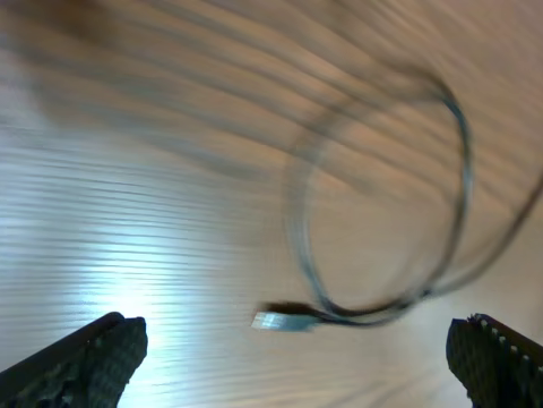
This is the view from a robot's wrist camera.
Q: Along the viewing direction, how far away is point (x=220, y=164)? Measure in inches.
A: 7.0 inches
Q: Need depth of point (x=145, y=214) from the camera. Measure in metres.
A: 0.173 metres
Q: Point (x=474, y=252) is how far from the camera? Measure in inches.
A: 11.9 inches
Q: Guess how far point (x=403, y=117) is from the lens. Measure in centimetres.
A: 20.7 centimetres
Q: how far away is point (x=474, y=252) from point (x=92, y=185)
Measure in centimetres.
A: 29.1 centimetres
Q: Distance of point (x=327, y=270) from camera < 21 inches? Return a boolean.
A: True
